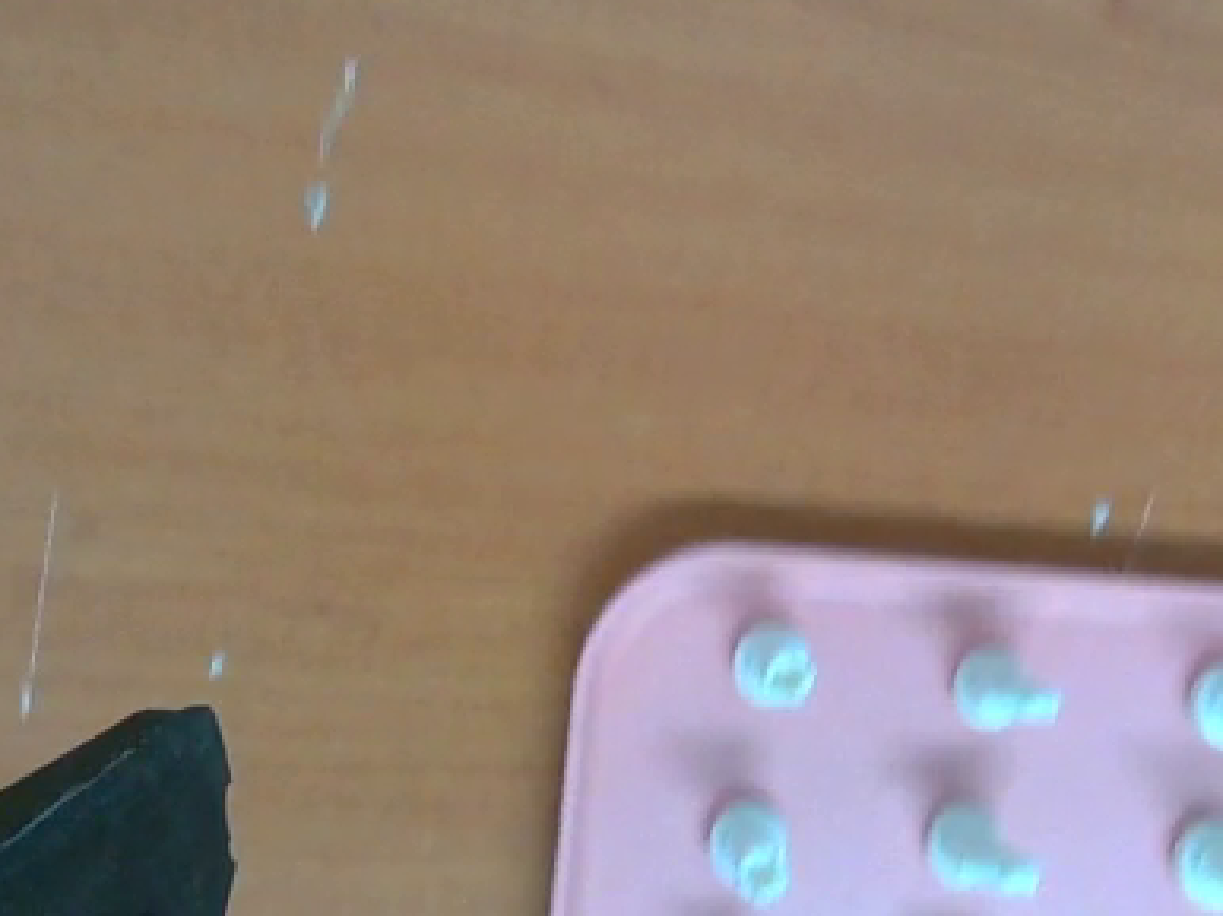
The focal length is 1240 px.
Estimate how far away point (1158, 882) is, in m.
0.300
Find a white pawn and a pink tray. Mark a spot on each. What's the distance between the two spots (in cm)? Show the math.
White pawn: pixel (996, 698), depth: about 29.6 cm
Pink tray: pixel (1094, 790), depth: about 30.0 cm
Gap across the image: about 3.5 cm
Depth gap = 30.0 - 29.6 = 0.4 cm
Distance = sqrt(gap across the image^2 + depth gap^2) = sqrt(3.5^2 + 0.4^2) = 3.5 cm
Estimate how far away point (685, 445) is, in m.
0.299
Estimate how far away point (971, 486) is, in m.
0.308
